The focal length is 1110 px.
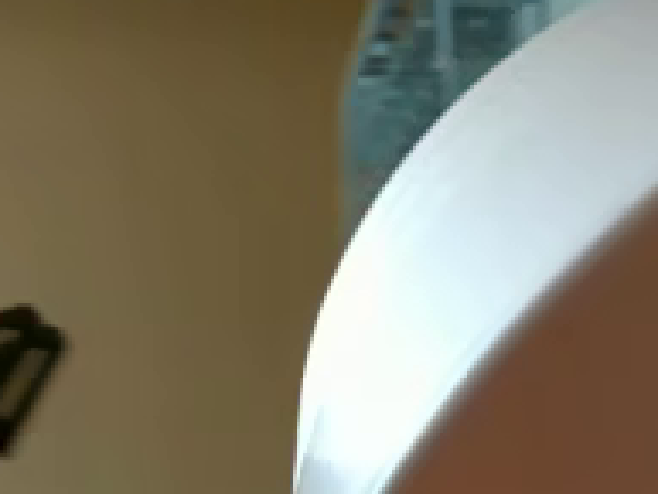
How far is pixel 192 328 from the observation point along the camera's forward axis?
45.51 inches

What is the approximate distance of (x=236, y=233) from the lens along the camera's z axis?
1.176 m

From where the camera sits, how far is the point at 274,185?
1188mm

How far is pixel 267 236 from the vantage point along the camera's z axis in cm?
117.9

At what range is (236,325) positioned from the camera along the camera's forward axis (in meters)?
1.162

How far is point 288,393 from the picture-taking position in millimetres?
1156

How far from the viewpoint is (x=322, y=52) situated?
1218mm

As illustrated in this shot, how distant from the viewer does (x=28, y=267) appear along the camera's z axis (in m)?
1.146

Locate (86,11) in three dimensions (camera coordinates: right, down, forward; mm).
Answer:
(-266, -258, 1193)

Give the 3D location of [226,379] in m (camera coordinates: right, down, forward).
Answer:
(-0.106, 0.135, 1.151)

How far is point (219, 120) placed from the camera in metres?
1.194
